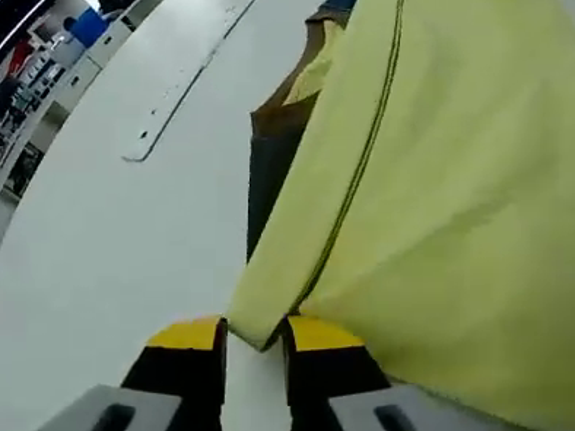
[request] So how far away from us is the white table located at (105, 254) in this picture?
[a] 703mm
[b] 1223mm
[c] 232mm
[d] 404mm
[reply] [c] 232mm
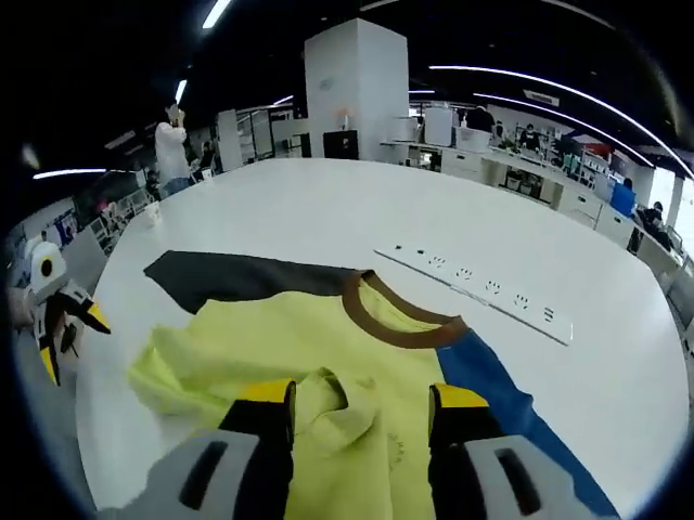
[request] So how far away from us is the yellow-green garment located at (293, 347) in this picture?
[a] 708mm
[b] 200mm
[c] 1332mm
[d] 376mm
[reply] [b] 200mm
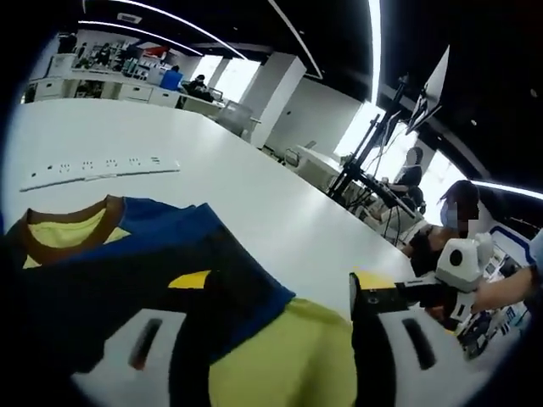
[request] So how far away from us is the white table located at (280, 195) in this picture?
[a] 393mm
[b] 608mm
[c] 941mm
[d] 254mm
[reply] [a] 393mm
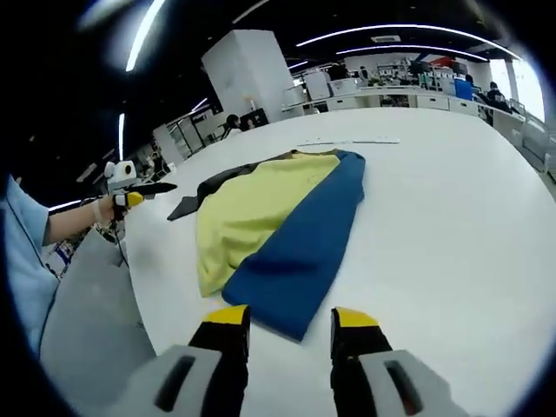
[request] So how far away from us is the strip located at (347, 142) in this picture?
[a] 630mm
[b] 299mm
[c] 434mm
[d] 206mm
[reply] [c] 434mm
